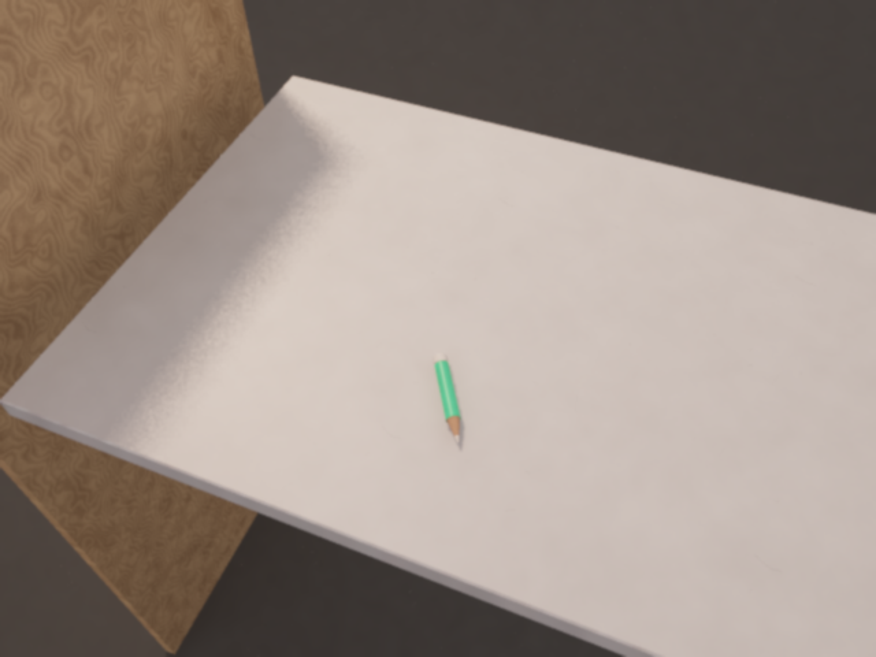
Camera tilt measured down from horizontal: 51 degrees
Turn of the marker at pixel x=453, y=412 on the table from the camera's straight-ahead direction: 10 degrees
